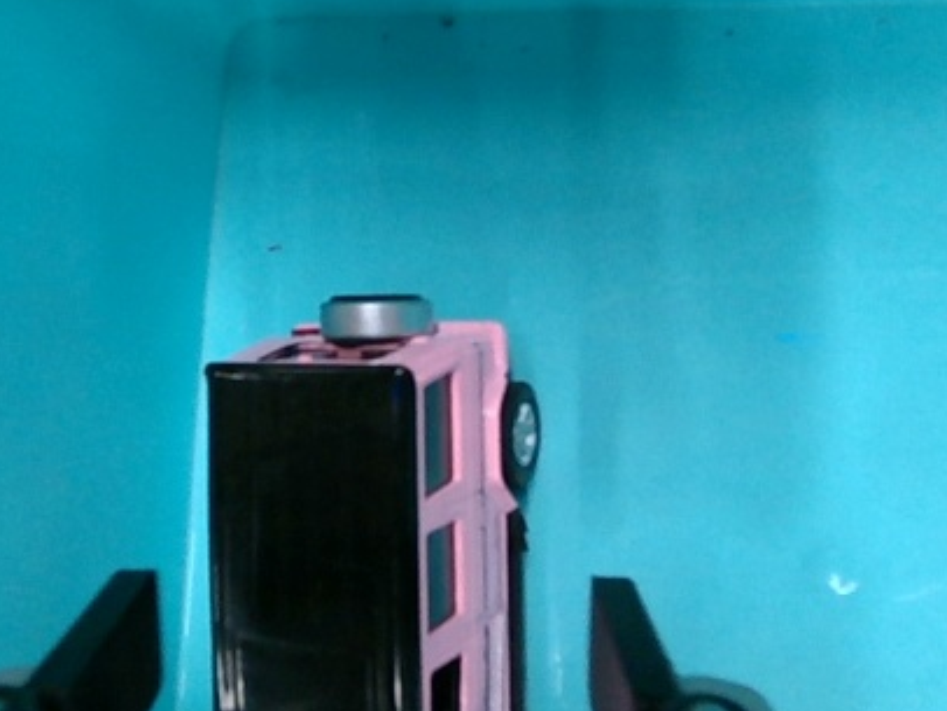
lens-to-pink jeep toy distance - 5.6 in.
